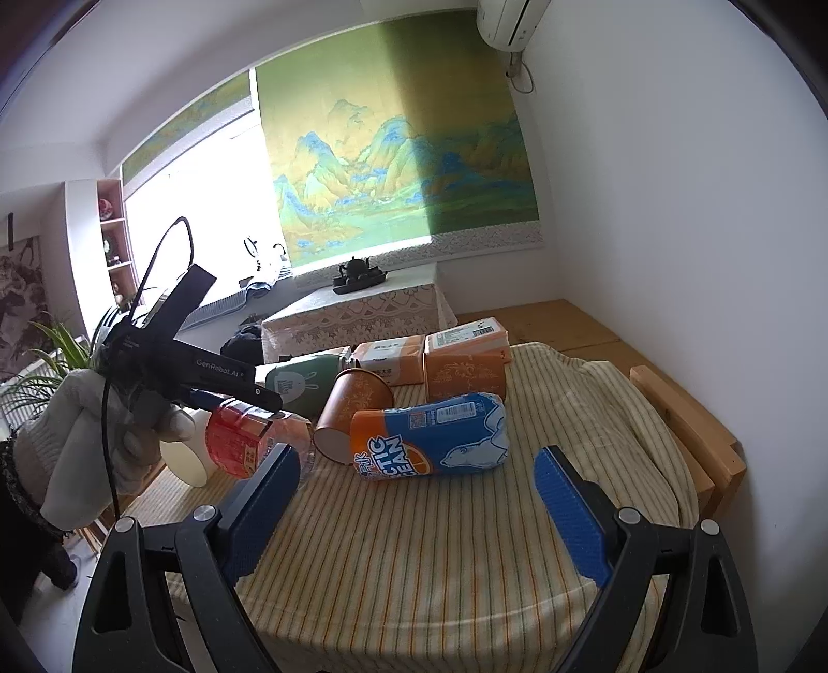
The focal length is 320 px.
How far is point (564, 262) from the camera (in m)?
1.584
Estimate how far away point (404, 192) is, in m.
1.579
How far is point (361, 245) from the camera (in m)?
1.717
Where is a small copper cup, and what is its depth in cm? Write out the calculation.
Pixel: (357, 389)
Endpoints: (320, 451), (377, 375)
Apparent size = √((377 − 320)² + (451 − 375)²) = 95 px
Actual size ≈ 10.3 cm
Distance = focal length × actual size / apparent size = 320 × 10.3 / 95 = 34.7 cm
